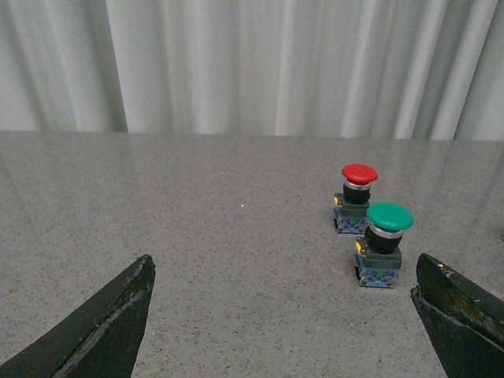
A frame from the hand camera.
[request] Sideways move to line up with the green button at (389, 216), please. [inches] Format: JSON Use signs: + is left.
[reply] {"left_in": -4.1}
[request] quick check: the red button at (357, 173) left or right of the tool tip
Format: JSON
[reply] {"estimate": "right"}
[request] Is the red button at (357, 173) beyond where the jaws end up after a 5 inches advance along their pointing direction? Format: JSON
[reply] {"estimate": true}
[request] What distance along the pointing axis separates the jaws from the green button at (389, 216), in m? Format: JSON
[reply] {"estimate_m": 0.136}
